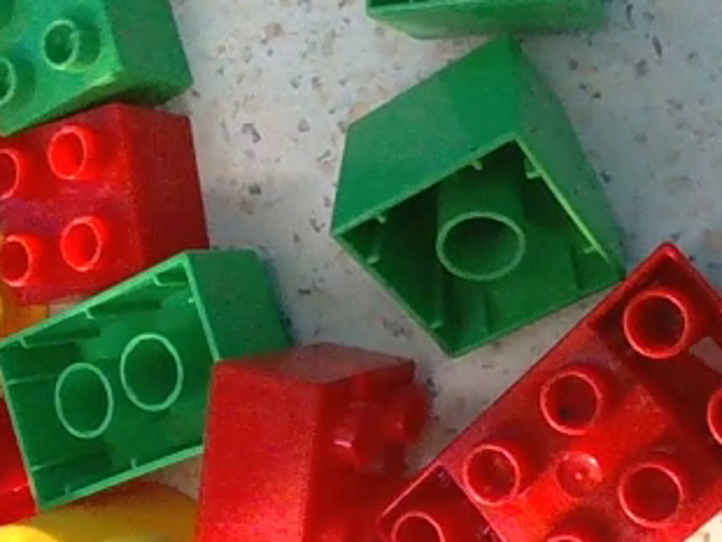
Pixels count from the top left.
Operator: After applying np.flipud to the image, which would appear lower, the small green plastic brick seen at (471,205) or the red lego seen at (662,408)? Format: JSON
Robot: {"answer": "the small green plastic brick"}
Operator: Along the camera's left-right direction, which way would the small green plastic brick seen at (471,205) have to move to get closer to the red lego seen at (662,408): right or left? Format: JSON
Robot: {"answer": "right"}
Operator: Sweeping your gaze from the left side of the picture, which of the small green plastic brick seen at (471,205) or the red lego seen at (662,408) would you notice later? Format: JSON
Robot: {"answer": "the red lego"}
Operator: If the photo is cropped starting at the lower edge, would the red lego seen at (662,408) be removed before the small green plastic brick seen at (471,205)? Format: JSON
Robot: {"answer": "yes"}
